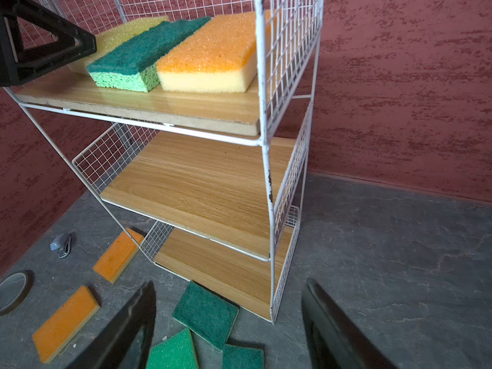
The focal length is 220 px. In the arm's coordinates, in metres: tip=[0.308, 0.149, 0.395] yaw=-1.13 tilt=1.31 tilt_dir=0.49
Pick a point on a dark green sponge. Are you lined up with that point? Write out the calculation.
Dark green sponge: at (232, 356)
Spot straight below the gripper: below the picture
Gap right in the picture ≈ -0.055 m
Gap up in the picture ≈ 0.041 m
Picture right, in the arm's axes = (cos(yaw), sin(yaw)) = (cos(-1.13), sin(-1.13)) = (0.427, -0.904)
Picture up, in the arm's axes = (-sin(yaw), cos(yaw)) = (0.904, 0.427)
Move = gap right × picture right + gap up × picture up = -0.055 × (0.427, -0.904) + 0.041 × (0.904, 0.427) = (0.014, 0.067) m
New position = tip + move = (0.308, 0.149) + (0.014, 0.067) = (0.322, 0.216) m
Distance to move = √(0.014² + 0.067²) = 0.068 m
Lined up (within 0.02 m)? 0.068 ≥ 0.02, so no
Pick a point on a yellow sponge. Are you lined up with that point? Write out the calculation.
Yellow sponge: at (118, 35)
Spot straight below the gripper: below the picture
Gap right in the picture ≈ -0.111 m
Gap up in the picture ≈ 0.252 m
Picture right, in the arm's axes = (cos(yaw), sin(yaw)) = (cos(-1.13), sin(-1.13)) = (0.427, -0.904)
Picture up, in the arm's axes = (-sin(yaw), cos(yaw)) = (0.904, 0.427)
Move = gap right × picture right + gap up × picture up = -0.111 × (0.427, -0.904) + 0.252 × (0.904, 0.427) = (0.180, 0.208) m
New position = tip + move = (0.308, 0.149) + (0.180, 0.208) = (0.488, 0.357) m
Distance to move = √(0.180² + 0.208²) = 0.275 m
Lined up (within 0.02 m)? 0.275 ≥ 0.02, so no
